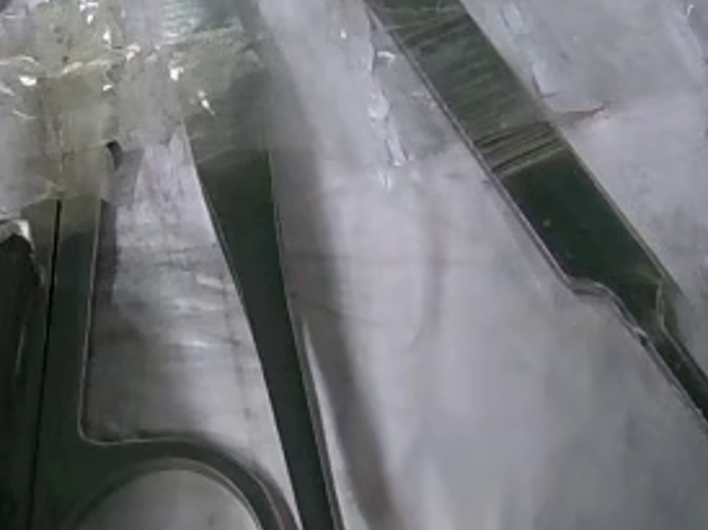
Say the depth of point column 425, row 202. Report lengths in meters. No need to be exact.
Approximately 0.10 m.
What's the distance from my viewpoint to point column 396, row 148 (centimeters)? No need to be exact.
Approximately 11 cm.
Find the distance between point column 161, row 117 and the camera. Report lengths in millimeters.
Approximately 109 mm.
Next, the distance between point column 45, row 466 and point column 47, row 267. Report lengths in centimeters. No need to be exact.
Approximately 2 cm.
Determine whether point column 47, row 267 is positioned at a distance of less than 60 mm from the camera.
No.
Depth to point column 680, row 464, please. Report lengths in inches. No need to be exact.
Approximately 4 in.
